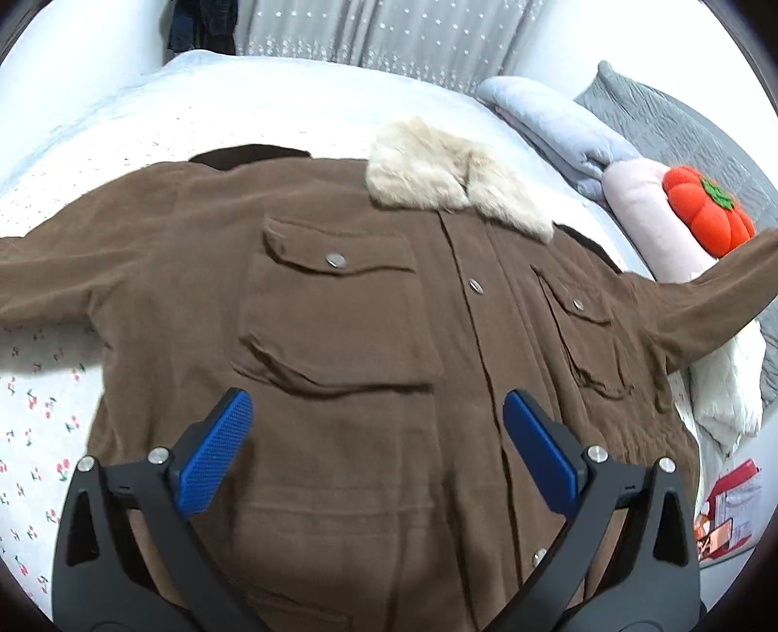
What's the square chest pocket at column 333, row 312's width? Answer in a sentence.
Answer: It measures about 4.7 in.
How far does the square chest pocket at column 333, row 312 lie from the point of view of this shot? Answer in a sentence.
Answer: That's 7.2 in.
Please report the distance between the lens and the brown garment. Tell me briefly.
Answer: Estimated at 5.1 in.
